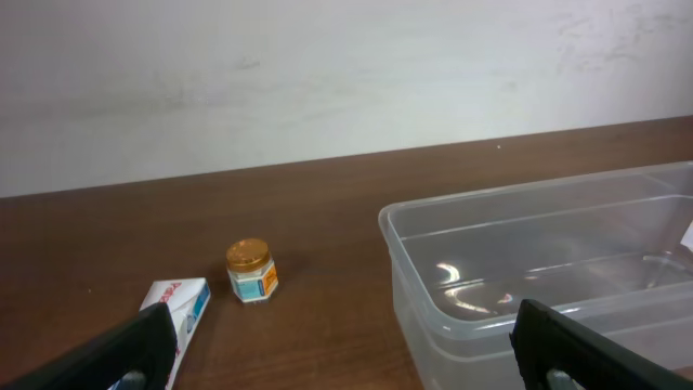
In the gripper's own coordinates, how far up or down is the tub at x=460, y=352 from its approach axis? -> Down 9.9 cm
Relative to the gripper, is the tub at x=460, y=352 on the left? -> No
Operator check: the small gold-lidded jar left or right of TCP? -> left
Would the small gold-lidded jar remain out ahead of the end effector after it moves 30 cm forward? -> No
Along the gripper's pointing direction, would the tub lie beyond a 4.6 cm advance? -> Yes
